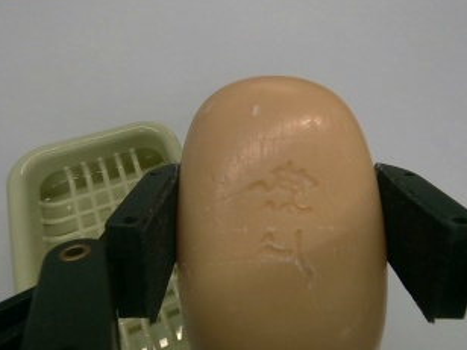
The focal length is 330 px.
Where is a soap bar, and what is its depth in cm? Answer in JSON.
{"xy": [281, 237], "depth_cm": 7.4}
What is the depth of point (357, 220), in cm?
7.8
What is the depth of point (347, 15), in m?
0.308
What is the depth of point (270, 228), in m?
0.074
